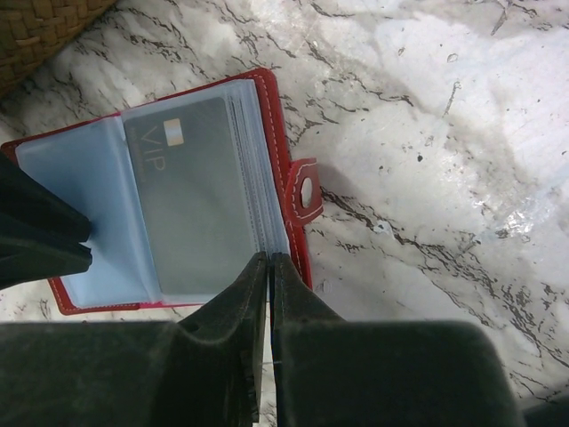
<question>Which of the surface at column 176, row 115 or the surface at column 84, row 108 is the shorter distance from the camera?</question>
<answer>surface at column 176, row 115</answer>
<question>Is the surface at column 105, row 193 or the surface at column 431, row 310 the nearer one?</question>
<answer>surface at column 431, row 310</answer>
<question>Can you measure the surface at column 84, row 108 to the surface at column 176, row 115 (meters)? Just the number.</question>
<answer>0.066</answer>
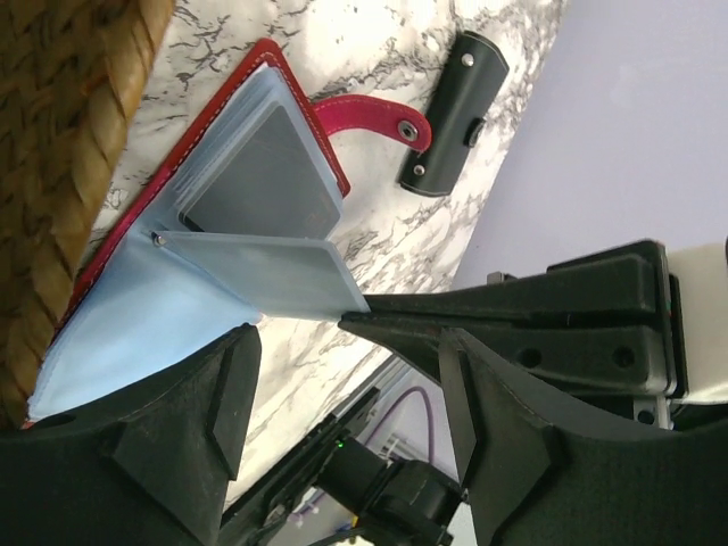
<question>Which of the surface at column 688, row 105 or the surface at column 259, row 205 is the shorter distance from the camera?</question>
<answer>surface at column 259, row 205</answer>
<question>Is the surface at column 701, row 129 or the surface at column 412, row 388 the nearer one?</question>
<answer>surface at column 701, row 129</answer>
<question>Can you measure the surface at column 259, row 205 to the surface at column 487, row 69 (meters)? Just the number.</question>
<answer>0.193</answer>
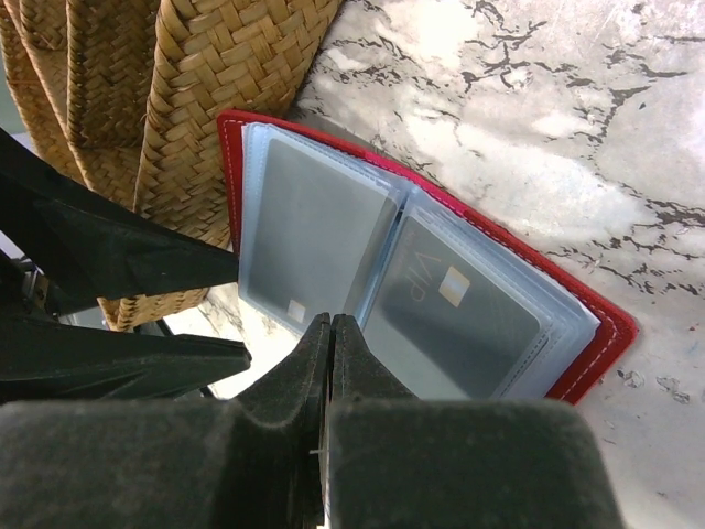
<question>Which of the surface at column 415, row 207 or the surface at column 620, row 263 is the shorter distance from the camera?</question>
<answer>surface at column 620, row 263</answer>
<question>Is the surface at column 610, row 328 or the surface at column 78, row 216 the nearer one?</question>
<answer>surface at column 610, row 328</answer>
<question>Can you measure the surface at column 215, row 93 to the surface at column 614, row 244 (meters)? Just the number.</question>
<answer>0.136</answer>
